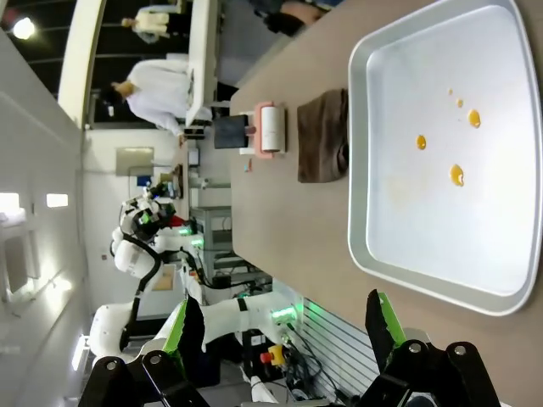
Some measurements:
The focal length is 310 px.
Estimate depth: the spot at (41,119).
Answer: Looks like 312.3 centimetres.
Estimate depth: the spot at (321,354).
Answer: Looks like 85.6 centimetres.
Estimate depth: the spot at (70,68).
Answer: Looks like 491.2 centimetres.
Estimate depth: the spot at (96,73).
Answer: Looks like 552.5 centimetres.
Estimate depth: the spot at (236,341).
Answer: Looks like 269.5 centimetres.
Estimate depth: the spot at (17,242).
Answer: Looks like 234.0 centimetres.
